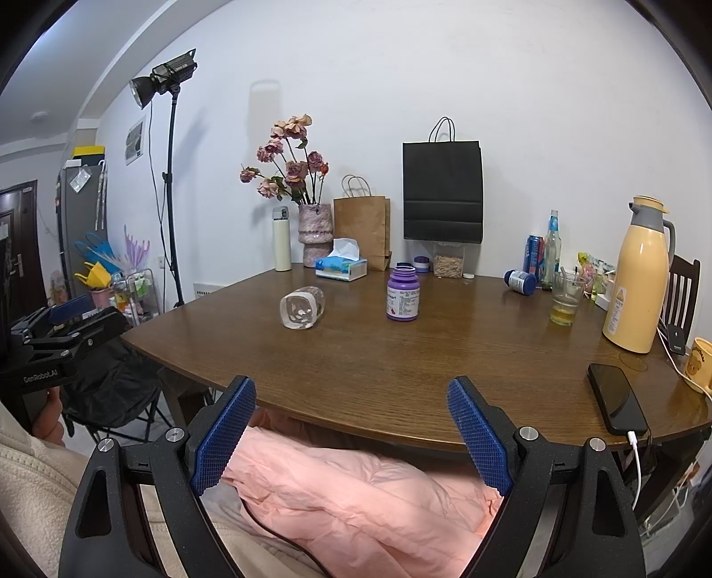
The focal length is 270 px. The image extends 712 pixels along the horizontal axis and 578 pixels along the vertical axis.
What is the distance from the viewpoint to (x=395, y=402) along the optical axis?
302 millimetres

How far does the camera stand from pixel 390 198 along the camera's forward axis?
95.0cm

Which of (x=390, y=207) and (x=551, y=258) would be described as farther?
(x=390, y=207)

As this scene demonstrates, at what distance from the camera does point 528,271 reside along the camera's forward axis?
31.31 inches

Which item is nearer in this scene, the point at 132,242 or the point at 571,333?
the point at 571,333

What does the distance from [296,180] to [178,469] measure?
0.93 metres

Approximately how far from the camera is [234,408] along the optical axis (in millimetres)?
88

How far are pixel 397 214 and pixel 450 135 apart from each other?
367 mm

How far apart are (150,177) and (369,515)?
2168mm

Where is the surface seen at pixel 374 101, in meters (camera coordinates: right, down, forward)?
(0.091, -0.765, 0.840)

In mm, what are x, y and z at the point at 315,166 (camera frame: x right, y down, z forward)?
(-120, -449, 832)

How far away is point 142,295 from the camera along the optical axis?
149.8 centimetres

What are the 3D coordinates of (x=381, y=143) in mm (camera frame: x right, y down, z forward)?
(113, -585, 893)

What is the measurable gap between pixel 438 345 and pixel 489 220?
2.115 feet

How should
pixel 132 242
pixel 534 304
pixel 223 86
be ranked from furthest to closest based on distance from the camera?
pixel 132 242 → pixel 223 86 → pixel 534 304

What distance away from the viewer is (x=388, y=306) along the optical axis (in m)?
0.54

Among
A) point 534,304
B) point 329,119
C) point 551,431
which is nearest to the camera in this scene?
point 551,431

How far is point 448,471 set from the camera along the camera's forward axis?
28.6cm

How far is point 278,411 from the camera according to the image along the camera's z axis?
29.9cm

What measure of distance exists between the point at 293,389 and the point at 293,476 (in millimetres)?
115

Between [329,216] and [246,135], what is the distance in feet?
2.11

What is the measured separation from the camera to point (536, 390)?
29.2cm

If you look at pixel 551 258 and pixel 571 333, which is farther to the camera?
pixel 551 258
